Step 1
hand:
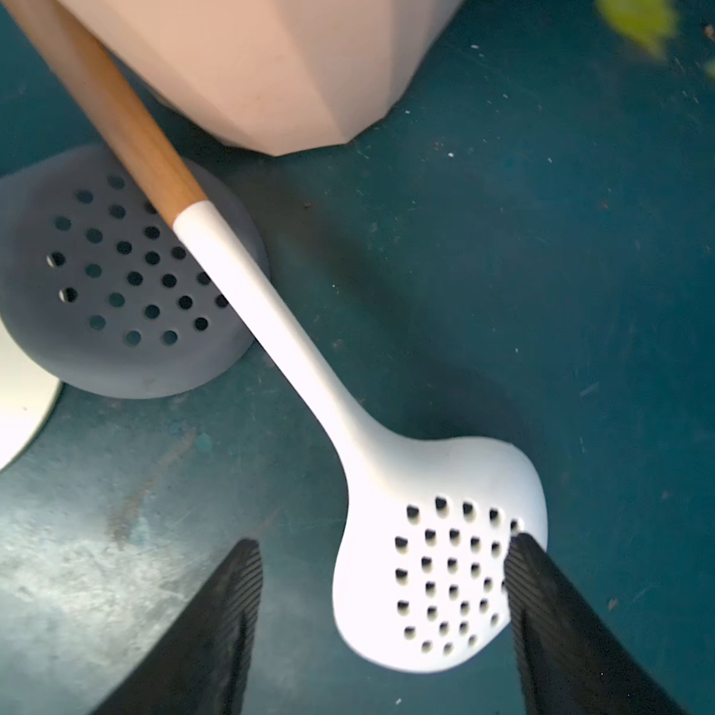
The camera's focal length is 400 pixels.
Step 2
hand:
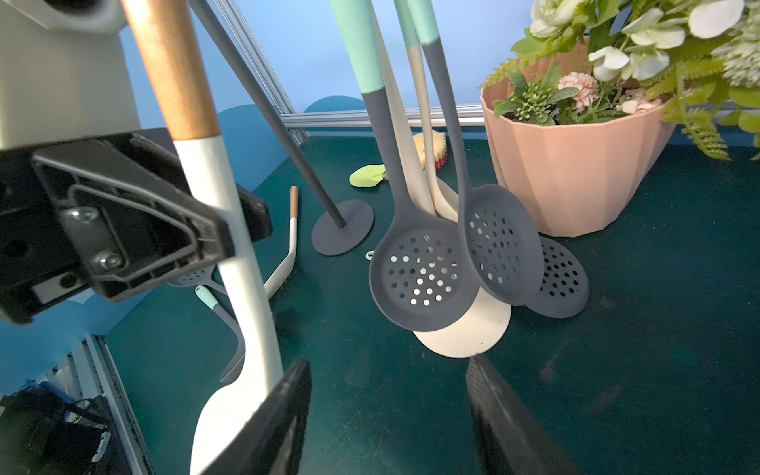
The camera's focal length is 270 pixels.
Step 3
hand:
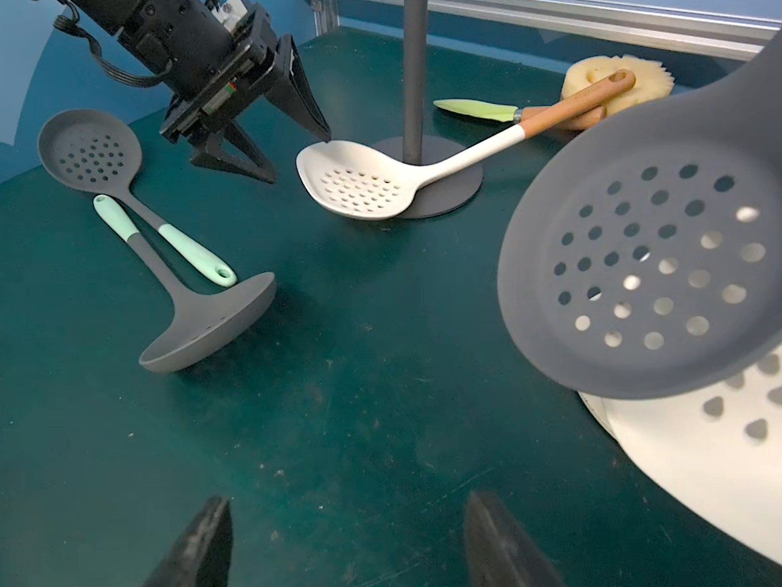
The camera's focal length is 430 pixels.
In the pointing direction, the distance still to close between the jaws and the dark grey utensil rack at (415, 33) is 0.332m.
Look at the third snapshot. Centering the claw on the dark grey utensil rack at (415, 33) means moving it 0.057m right and 0.094m up.
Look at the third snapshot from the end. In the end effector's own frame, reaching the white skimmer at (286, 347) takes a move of 0.034m left, 0.023m up and 0.059m forward.
